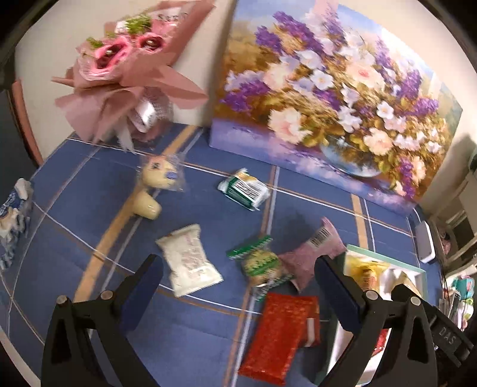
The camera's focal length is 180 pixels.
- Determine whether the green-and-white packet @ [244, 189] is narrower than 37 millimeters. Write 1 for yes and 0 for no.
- 0
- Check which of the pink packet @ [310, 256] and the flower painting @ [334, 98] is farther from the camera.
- That would be the flower painting.
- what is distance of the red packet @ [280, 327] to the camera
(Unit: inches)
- Somewhere near 7.0 inches.
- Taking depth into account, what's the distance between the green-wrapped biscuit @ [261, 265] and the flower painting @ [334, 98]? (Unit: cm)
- Straight line: 31.9 centimeters.
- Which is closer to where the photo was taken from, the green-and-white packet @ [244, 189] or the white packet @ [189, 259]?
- The white packet is in front.
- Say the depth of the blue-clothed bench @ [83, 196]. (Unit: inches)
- Close to 10.4 inches.
